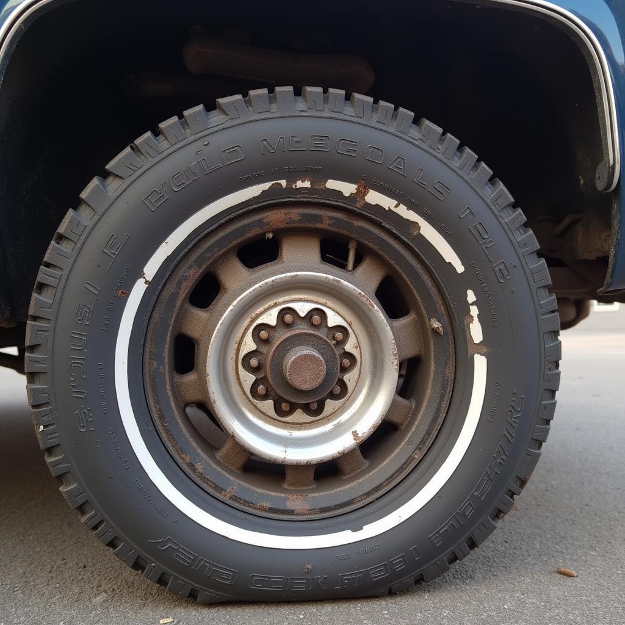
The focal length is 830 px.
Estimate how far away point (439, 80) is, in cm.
132.6
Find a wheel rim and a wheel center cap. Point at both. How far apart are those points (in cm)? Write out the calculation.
Wheel rim: pixel (264, 382), depth ≈ 112.9 cm
Wheel center cap: pixel (304, 368), depth ≈ 110.2 cm
Offset in the image plane ≈ 5.9 cm
Depth offset = 112.9 - 110.2 = 2.7 cm
Straight-line distance = √(offset in the image plane² + depth offset²) = √(5.9² + 2.7²) = 6.5 cm
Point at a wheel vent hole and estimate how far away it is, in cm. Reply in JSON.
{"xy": [338, 253], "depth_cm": 124.8}
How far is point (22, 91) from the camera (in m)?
1.121
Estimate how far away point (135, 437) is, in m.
1.063
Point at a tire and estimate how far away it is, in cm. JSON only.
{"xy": [348, 196], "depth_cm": 109.9}
